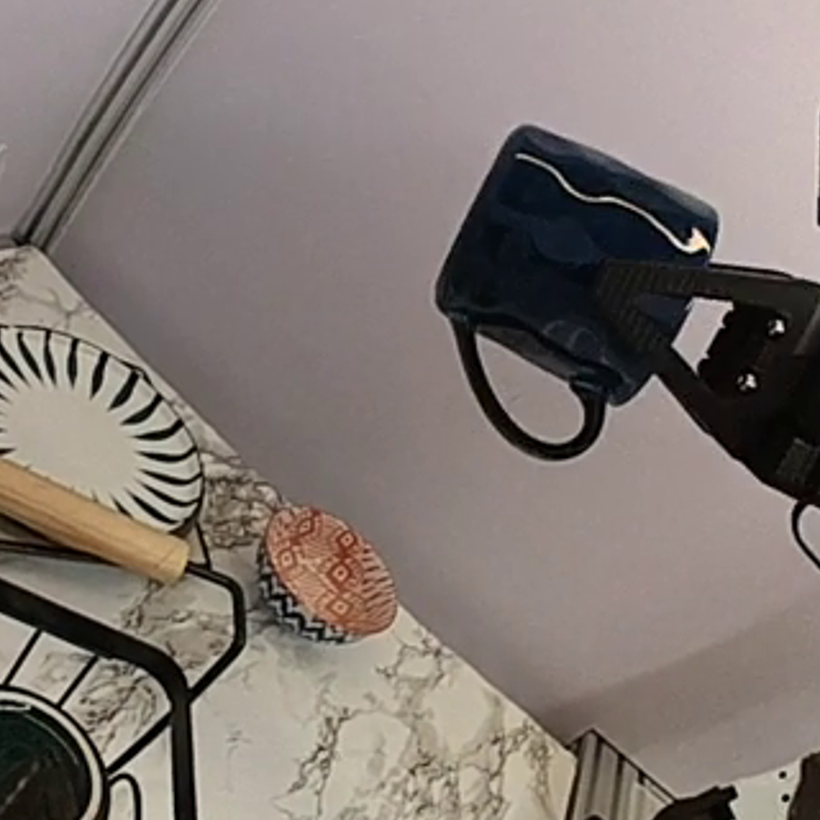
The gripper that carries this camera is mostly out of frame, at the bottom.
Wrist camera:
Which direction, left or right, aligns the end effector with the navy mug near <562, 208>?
To reach the navy mug near <562, 208>, the hand has to go right.

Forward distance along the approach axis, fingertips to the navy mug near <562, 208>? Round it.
The forward offset of the navy mug near <562, 208> from the gripper's fingertips along the tool axis is 9 inches.

